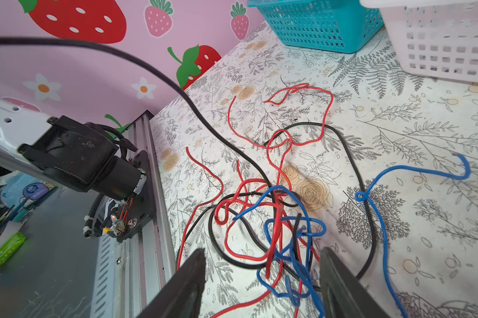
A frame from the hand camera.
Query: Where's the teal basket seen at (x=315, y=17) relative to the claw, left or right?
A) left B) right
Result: B)
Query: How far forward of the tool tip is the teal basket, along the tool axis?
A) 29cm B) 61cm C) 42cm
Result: A)
